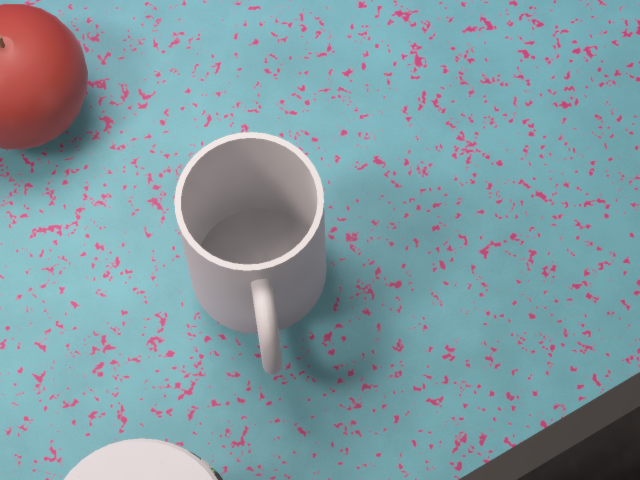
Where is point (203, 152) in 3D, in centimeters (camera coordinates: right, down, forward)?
(-5.6, -4.2, 91.2)

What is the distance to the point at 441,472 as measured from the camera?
950 mm

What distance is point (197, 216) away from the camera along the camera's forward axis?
96.0cm

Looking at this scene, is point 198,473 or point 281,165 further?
point 281,165

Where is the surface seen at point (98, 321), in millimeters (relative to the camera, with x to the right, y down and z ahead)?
(-115, 42, 982)

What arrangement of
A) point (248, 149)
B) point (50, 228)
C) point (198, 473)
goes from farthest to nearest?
point (50, 228), point (248, 149), point (198, 473)

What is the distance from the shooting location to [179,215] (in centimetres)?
90.0

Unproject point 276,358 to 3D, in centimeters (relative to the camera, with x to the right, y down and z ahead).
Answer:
(-2.1, 5.7, 90.6)

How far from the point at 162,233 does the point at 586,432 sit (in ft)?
0.994

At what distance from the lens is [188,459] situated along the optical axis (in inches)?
33.54

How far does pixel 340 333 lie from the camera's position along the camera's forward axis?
0.977m

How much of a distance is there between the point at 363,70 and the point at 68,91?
16.4 centimetres

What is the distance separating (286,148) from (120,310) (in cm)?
13.9

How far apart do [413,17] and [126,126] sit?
169 millimetres

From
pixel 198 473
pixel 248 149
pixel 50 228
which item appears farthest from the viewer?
pixel 50 228

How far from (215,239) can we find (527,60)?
0.198m

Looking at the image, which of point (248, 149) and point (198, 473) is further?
point (248, 149)

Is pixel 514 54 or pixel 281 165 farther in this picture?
pixel 514 54

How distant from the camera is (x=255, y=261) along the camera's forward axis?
0.988 metres

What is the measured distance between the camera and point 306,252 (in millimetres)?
903

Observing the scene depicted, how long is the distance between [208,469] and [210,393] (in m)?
0.118

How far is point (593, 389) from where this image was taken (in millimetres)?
964

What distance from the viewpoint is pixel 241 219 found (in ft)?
3.269
